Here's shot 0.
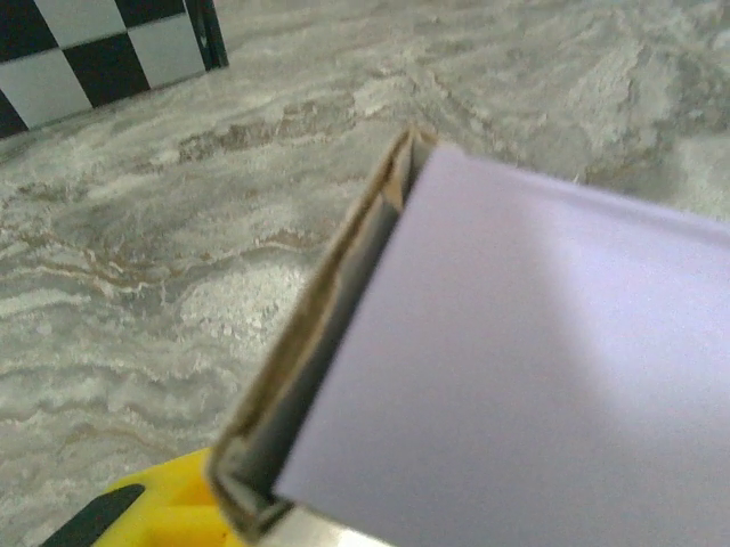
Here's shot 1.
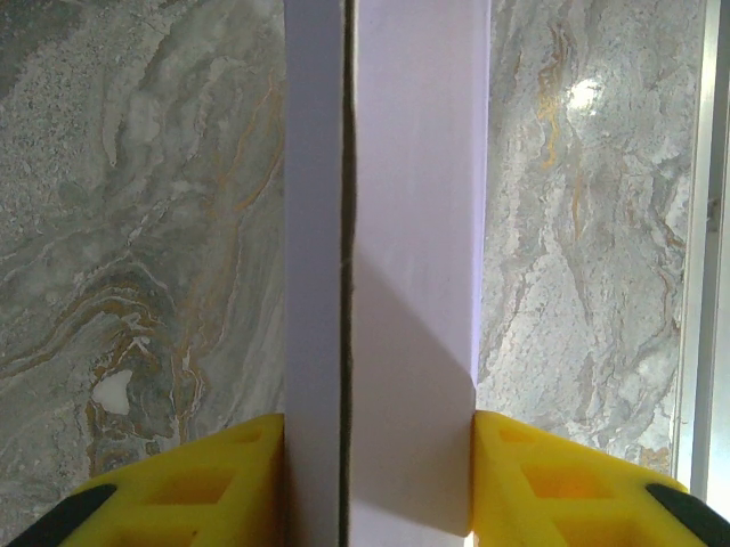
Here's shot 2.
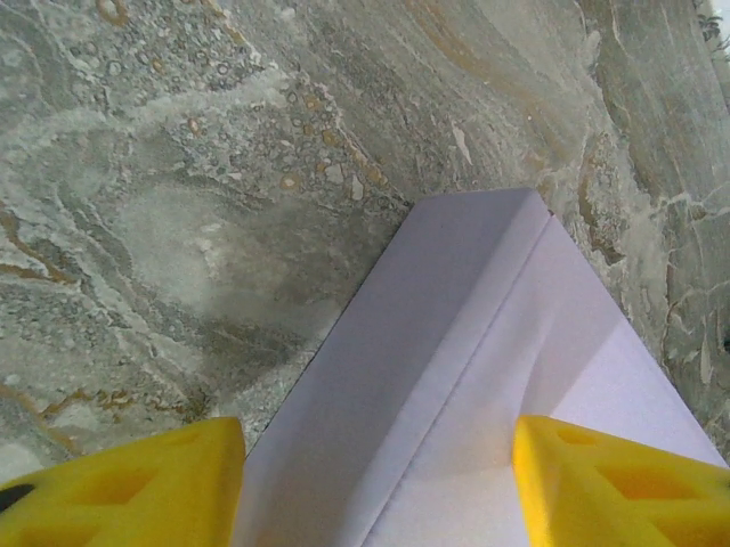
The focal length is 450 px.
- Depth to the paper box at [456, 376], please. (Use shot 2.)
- 3.2 in.
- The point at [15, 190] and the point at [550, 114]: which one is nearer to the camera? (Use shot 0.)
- The point at [15, 190].
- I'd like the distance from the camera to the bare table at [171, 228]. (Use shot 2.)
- 3.6 in.
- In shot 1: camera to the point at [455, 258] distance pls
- 3.2 in.
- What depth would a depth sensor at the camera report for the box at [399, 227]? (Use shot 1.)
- 3.0 in.
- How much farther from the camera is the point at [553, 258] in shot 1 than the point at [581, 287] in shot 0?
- 6.8 in.
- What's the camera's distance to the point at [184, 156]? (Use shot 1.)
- 8.5 in.
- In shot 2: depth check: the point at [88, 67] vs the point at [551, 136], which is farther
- The point at [551, 136].
